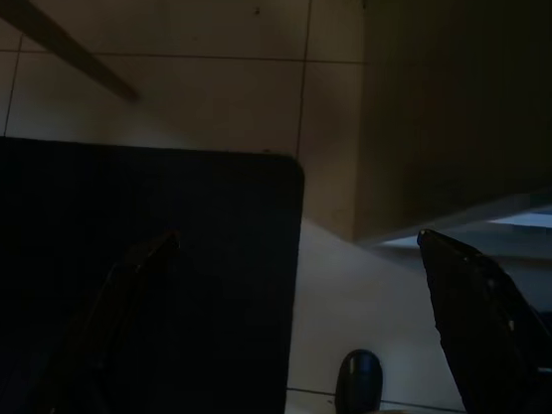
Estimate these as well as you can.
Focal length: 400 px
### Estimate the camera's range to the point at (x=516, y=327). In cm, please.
7.1 cm or so.

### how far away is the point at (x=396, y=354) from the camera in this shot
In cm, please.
Depth: 64.0 cm.

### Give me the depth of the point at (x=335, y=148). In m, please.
0.695 m, roughly.

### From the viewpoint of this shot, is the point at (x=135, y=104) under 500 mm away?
no

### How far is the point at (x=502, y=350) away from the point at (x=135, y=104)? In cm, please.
Estimated: 78.6 cm.

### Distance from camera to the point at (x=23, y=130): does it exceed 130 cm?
no

